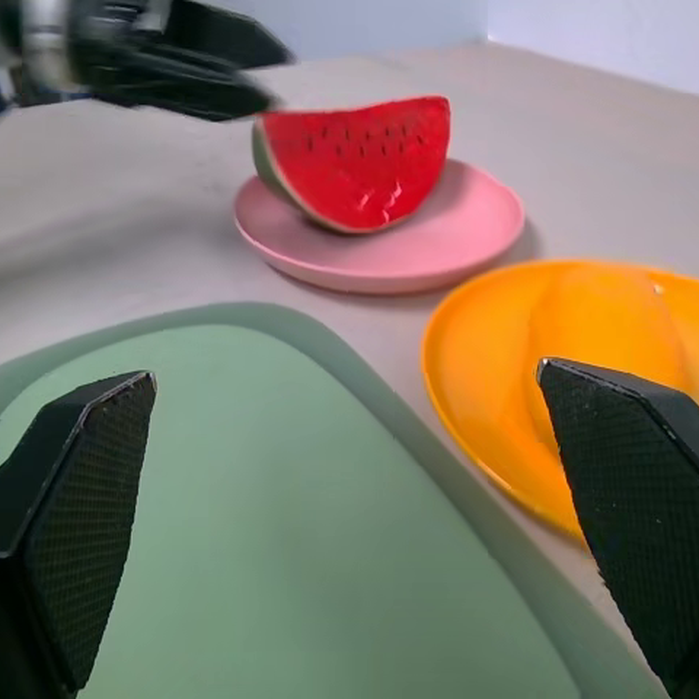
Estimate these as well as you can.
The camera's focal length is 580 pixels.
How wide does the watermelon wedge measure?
7.6 centimeters.

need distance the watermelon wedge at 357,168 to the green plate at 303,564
25.8 centimeters.

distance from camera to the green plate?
20.0 centimeters.

